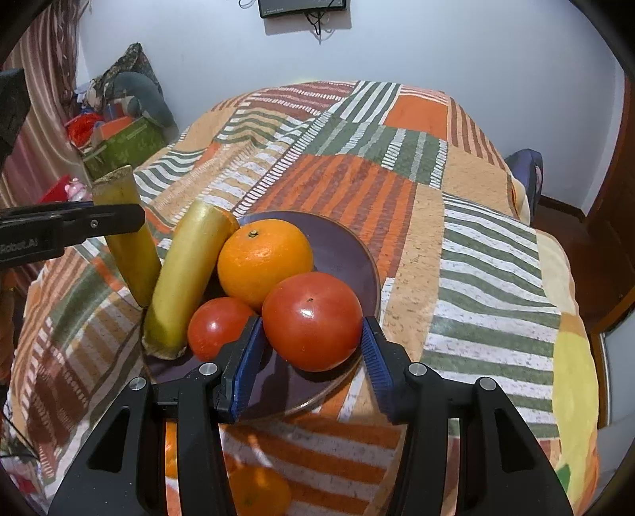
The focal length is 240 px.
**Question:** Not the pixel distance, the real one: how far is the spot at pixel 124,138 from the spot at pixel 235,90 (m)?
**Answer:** About 0.708 meters

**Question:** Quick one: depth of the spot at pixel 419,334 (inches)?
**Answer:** About 5.9 inches

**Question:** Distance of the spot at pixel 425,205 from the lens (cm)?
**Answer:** About 23.3 centimeters

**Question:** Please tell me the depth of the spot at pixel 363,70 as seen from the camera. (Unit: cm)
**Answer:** About 88.1 centimeters

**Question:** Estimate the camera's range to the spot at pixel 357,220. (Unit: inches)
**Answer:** About 9.0 inches

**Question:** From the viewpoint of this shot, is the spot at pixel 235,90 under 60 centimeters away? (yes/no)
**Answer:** No

